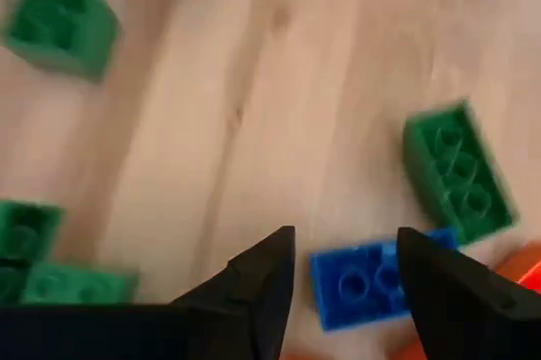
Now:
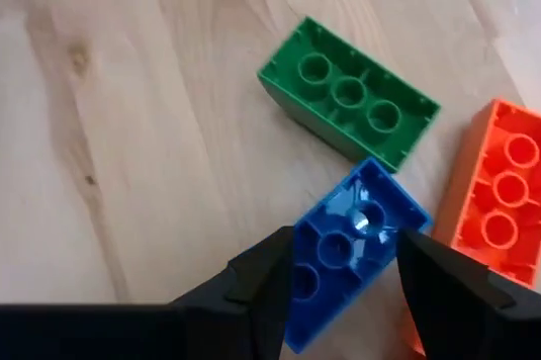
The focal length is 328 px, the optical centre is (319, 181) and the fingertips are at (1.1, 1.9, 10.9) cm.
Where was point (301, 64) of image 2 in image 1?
[441, 131]
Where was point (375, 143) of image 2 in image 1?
[461, 215]
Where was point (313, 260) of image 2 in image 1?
[371, 274]
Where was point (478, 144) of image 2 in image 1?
[527, 267]
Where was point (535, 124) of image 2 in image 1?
out of view
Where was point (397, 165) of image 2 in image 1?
[469, 240]
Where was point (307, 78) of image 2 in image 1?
[439, 141]
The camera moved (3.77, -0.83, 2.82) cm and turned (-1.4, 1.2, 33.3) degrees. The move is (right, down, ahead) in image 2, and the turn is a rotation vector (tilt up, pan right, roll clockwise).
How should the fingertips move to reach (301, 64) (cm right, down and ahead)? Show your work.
In image 1: (441, 131)
Lens distortion: small
Corrected for the turn = (441, 131) rotated by (1.4, -1.2, -33.3) degrees = (385, 67)
Shift in x = 385 − 301 = 84 px
Pixels from centre = 385 − 319 = 66 px
Depth = (focal length × move right − pixels from centre × move ahead) ÷ shift = (328 × 3.77 − 66 × 2.82) ÷ 84 = (1236.56 − 186.12) ÷ 84 = 1050.44 ÷ 84 = 12.5 cm
Right of the camera = (x − centre x) × depth ÷ focal length = (301 − 319) × 12.5 ÷ 328 = -0.7 cm
Down from the camera = (y − centre y) × depth ÷ focal length = (64 − 181) × 12.5 ÷ 328 = -4.5 cm
From the fingertips = (right, down, depth) − fingertips = (-0.7, -4.5, 12.5) − (1.1, 1.9, 10.9) = (-1.8, -6.4, 1.6) cm
Between the fingers? no
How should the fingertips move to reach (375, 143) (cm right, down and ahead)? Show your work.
In image 1: (461, 215)
Lens distortion: small
Corrected for the turn = (461, 215) rotated by (1.4, -1.2, -33.3) degrees = (447, 126)
Shift in x = 447 − 375 = 72 px
Pixels from centre = 447 − 319 = 128 px
Depth = (focal length × move right − pixels from centre × move ahead) ÷ shift = (328 × 3.77 − 128 × 2.82) ÷ 72 = (1236.56 − 360.96) ÷ 72 = 875.6 ÷ 72 = 12.2 cm
Right of the camera = (x − centre x) × depth ÷ focal length = (375 − 319) × 12.2 ÷ 328 = 2.1 cm
Down from the camera = (y − centre y) × depth ÷ focal length = (143 − 181) × 12.2 ÷ 328 = -1.4 cm
From the fingertips = (right, down, depth) − fingertips = (2.1, -1.4, 12.2) − (1.1, 1.9, 10.9) = (1.0, -3.3, 1.3) cm
Between the fingers? no
